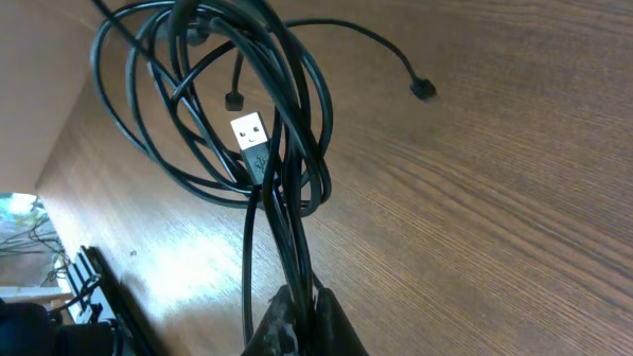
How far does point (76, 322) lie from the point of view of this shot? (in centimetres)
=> Maybe 48.4 cm.
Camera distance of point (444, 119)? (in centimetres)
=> Roughly 30.0 cm.
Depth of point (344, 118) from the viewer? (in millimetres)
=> Roughly 358 mm.
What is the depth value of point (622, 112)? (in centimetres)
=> Maybe 23.5 cm.
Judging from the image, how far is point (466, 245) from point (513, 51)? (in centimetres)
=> They're about 16.4 cm apart.
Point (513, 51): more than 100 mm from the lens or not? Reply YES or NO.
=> YES
